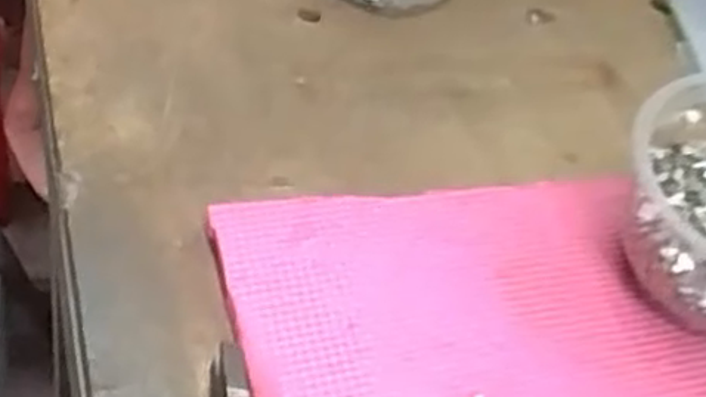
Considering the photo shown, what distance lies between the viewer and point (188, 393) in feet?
1.20

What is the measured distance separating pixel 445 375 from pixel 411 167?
10.8cm

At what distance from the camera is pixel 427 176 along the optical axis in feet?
1.49

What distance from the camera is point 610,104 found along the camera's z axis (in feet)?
1.72

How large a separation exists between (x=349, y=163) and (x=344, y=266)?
61mm

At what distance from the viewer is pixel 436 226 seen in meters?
0.43

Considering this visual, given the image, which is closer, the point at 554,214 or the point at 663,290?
the point at 663,290

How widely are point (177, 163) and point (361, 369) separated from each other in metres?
0.13

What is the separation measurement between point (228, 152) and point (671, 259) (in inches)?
7.43

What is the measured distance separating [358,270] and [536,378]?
0.262ft

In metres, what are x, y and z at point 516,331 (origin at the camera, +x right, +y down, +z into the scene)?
(0.064, 0.053, 0.407)

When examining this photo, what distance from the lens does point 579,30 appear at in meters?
0.56

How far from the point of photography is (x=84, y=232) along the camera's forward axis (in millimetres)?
408

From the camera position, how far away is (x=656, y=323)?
16.80 inches

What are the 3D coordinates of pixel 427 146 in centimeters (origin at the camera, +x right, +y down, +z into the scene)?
(3.3, -2.3, 46.9)

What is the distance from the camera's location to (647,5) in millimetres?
597

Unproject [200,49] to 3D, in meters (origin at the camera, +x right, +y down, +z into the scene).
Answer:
(-0.075, -0.073, 0.487)

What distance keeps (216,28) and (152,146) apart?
0.282ft

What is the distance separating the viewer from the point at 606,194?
0.47 meters
